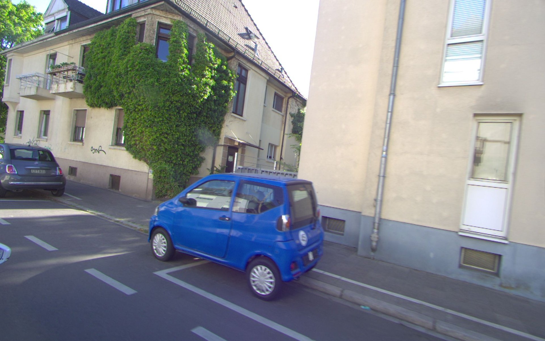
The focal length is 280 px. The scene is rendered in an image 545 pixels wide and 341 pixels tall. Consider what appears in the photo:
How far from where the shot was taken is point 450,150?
17.8ft

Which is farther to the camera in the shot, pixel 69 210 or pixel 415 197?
pixel 69 210

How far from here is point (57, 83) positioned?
48.3 ft

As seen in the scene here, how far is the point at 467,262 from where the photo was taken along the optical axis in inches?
212

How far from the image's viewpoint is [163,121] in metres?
10.4

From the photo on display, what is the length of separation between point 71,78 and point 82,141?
10.5ft

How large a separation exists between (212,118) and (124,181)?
4377 millimetres

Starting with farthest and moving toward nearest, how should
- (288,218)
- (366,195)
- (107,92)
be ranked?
(107,92) → (366,195) → (288,218)

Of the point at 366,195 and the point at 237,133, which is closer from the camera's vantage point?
the point at 366,195

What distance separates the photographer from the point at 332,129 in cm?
732

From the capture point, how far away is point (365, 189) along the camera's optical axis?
6374 millimetres

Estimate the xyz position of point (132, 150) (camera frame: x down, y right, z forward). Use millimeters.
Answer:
(-1024, -5516, 10938)

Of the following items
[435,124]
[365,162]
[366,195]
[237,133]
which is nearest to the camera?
[435,124]

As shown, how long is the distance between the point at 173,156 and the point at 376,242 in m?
8.18

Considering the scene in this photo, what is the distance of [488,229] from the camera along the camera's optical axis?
205 inches

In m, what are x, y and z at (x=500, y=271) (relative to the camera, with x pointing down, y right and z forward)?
(1.61, 4.09, 5.05)

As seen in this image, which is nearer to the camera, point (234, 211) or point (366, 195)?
point (234, 211)

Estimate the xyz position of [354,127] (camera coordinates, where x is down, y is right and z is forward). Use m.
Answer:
(-1.22, 2.03, 7.03)

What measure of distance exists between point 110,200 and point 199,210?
725cm

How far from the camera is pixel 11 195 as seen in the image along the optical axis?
8.54 m

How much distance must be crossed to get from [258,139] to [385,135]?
10.2 m

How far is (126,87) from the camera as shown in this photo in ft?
32.8

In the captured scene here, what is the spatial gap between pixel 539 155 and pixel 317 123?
4.47 metres
